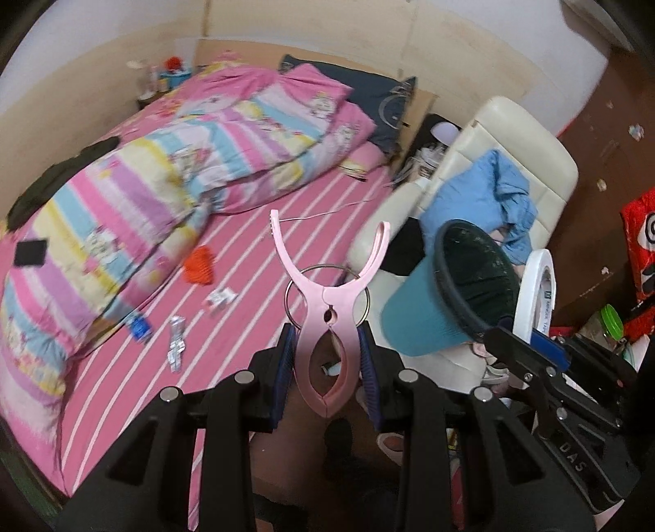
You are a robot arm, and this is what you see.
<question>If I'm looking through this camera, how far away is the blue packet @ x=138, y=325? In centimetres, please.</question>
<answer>49.4 centimetres</answer>
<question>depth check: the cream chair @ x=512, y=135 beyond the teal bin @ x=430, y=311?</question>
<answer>yes</answer>
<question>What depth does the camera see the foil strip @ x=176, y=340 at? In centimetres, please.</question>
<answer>51.5 centimetres</answer>
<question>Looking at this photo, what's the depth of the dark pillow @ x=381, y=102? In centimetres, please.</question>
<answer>89.6 centimetres</answer>
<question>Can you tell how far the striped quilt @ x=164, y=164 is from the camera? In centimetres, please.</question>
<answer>53.5 centimetres</answer>
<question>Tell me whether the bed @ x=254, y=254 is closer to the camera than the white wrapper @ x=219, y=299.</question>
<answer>no</answer>
